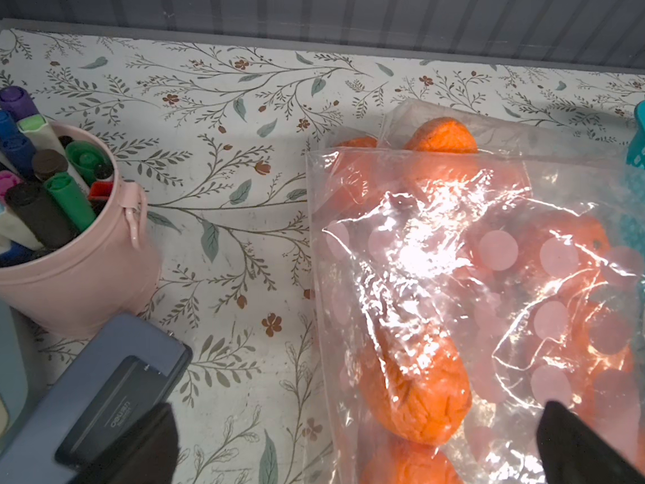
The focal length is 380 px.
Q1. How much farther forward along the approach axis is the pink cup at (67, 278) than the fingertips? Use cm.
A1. Something like 11.0 cm.

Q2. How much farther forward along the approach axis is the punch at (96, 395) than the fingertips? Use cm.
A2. Something like 9.4 cm.

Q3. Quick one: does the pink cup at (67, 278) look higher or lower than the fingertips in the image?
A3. The pink cup at (67, 278) is higher in the image.

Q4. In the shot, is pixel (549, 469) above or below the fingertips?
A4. In the shot, pixel (549, 469) is below the fingertips.

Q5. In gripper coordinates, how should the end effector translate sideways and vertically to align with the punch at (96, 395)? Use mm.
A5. In the tool frame, pointing the fingers straight at the punch at (96, 395) calls for a shift of 158 mm to the left and 111 mm down.

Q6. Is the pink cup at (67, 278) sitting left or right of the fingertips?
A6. Should be left.

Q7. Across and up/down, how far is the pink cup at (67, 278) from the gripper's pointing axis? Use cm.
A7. The gripper should go 16.3 cm to the left and 4.2 cm down.

